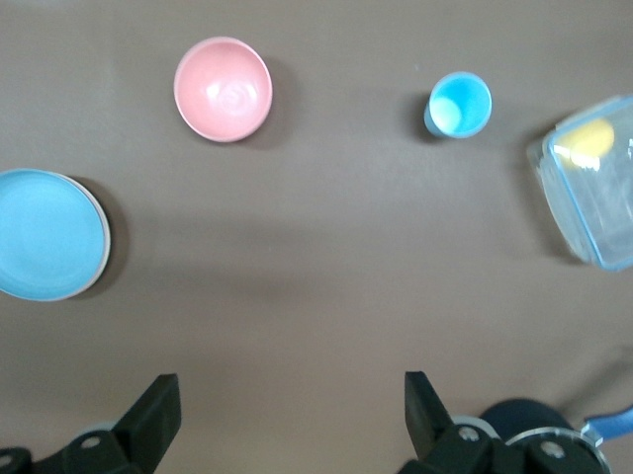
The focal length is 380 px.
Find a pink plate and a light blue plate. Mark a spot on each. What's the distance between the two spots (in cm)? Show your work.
Pink plate: at (223, 84), depth ≈ 55.3 cm
Light blue plate: at (53, 224), depth ≈ 58.9 cm
Difference across the image ≈ 33.9 cm
Depth difference = 58.9 − 55.3 = 3.6 cm
Distance = √(difference across the image² + depth difference²) = √(33.9² + 3.6²) = 34.1 cm
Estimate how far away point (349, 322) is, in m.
0.602
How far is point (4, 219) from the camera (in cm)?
58.4
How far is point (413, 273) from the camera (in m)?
0.588
